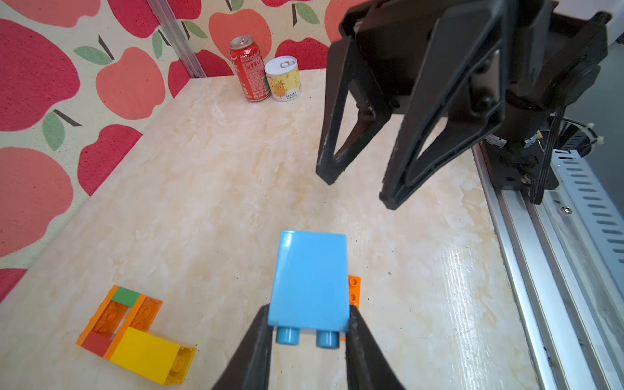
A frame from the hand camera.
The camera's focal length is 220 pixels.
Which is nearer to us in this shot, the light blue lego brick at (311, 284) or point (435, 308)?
The light blue lego brick at (311, 284)

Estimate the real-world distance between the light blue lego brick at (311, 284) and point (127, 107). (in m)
Around 0.692 m

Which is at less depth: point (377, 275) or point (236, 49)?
Point (377, 275)

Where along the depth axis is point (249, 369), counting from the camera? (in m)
Around 0.062 m

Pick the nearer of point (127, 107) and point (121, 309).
Point (121, 309)

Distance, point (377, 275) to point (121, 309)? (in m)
Around 0.337 m

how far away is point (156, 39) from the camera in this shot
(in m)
Around 0.616 m

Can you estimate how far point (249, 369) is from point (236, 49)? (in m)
Around 0.522 m

